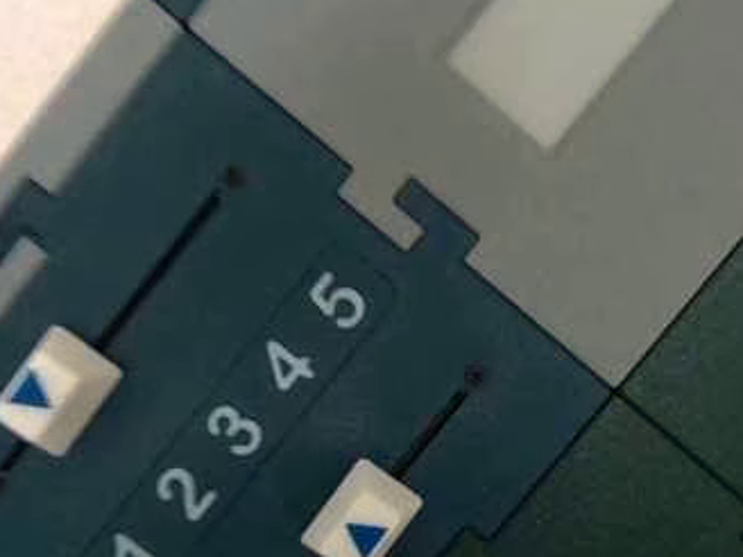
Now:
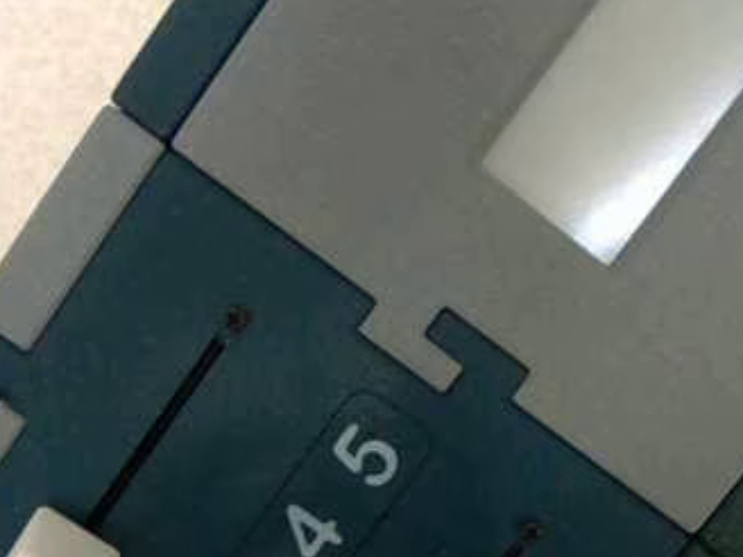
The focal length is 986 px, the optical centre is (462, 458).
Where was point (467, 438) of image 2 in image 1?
[425, 292]
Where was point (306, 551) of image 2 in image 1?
[282, 383]
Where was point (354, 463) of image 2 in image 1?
[327, 307]
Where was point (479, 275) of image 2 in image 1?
[440, 152]
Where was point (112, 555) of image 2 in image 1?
[115, 372]
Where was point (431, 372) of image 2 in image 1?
[397, 233]
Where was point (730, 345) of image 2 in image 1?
[650, 224]
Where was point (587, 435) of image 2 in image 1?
[527, 295]
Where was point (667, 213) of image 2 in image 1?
[599, 110]
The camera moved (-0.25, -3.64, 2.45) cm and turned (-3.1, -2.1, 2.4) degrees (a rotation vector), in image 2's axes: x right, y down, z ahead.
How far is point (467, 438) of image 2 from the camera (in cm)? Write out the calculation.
Same point in image 1: (425, 292)
Lens distortion: small
Corrected for the turn = (425, 292) rotated by (3.1, 2.1, -2.4) degrees = (453, 238)
Parallax in y = 238 - 438 = -200 px
Pixels from centre = 238 - 458 = -220 px
Depth = (focal length * move down - pixels from centre * move ahead) / parallax = (986 * (-3.64) - (-220) * 2.45) / (-200) = (-3589.04 - (-539)) / (-200) = -3050.04 / (-200) = 15.3 cm
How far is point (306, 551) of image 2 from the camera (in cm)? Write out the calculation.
Same point in image 1: (282, 383)
Lens distortion: small
Corrected for the turn = (282, 383) rotated by (3.1, 2.1, -2.4) degrees = (314, 337)
Parallax in y = 337 - 551 = -214 px
Pixels from centre = 337 - 458 = -121 px
Depth = (focal length * move down - pixels from centre * move ahead) / parallax = (986 * (-3.64) - (-121) * 2.45) / (-214) = (-3589.04 - (-296.45)) / (-214) = -3292.59 / (-214) = 15.4 cm
